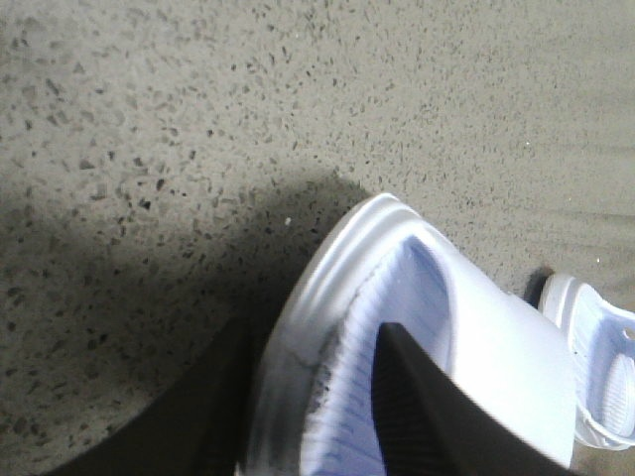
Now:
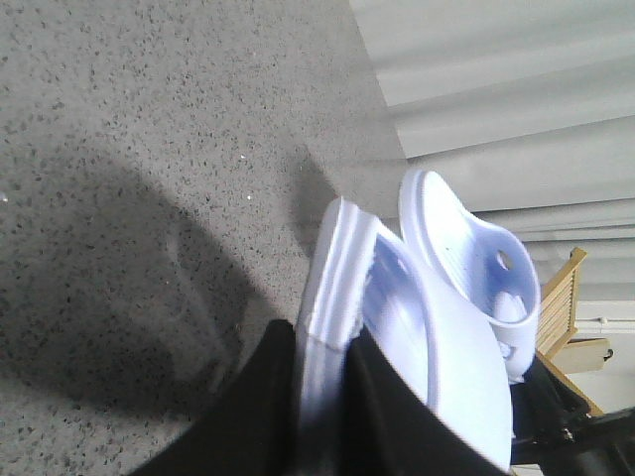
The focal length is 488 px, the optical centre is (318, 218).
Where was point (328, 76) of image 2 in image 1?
[619, 48]
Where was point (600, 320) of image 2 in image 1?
out of view
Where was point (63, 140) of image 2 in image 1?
[390, 122]
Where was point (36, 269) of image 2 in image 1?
hidden
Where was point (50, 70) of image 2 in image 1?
[388, 49]
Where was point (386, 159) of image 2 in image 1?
out of view
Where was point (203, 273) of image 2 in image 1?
hidden
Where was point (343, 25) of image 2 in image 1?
out of view
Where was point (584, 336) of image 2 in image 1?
out of view
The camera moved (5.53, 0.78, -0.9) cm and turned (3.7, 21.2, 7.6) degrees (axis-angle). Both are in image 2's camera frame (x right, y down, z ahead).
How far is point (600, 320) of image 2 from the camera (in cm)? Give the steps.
Same point in image 1: out of view, so can't triangulate
Estimated depth ≈ 131.3 cm
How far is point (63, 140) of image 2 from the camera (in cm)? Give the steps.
Same point in image 1: (390, 122)
Lens distortion: small
Without the rotation = (390, 122) rotated by (-3.7, -21.2, -7.6) degrees = (196, 157)
Parallax in x = 196 - 63 = 133 px
Pixels from centre = 196 - 318 = -122 px
Depth = (focal length * move right - pixels from centre * move ahead) / parallax = (488 * 5.53 - (-122) * (-0.9)) / 133 = (2698.64 - 109.8) / 133 = 2588.84 / 133 = 19.5 cm
